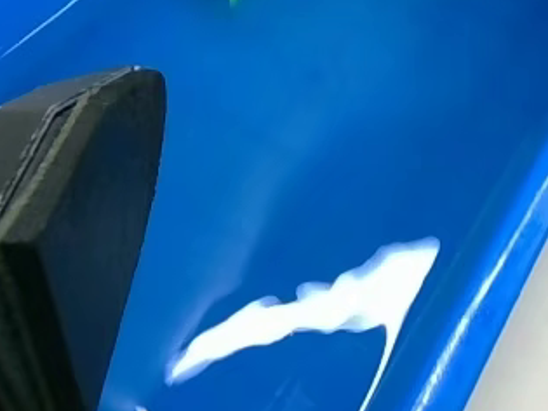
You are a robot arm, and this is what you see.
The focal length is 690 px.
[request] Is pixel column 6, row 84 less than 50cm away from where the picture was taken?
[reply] Yes.
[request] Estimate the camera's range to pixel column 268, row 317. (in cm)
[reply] Roughly 19.9cm.
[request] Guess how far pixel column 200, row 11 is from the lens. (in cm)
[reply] Roughly 25.0cm.
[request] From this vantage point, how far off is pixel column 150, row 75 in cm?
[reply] Roughly 9.3cm.
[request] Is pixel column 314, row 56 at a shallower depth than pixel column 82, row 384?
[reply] No.
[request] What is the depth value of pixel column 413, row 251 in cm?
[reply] Roughly 20.7cm.
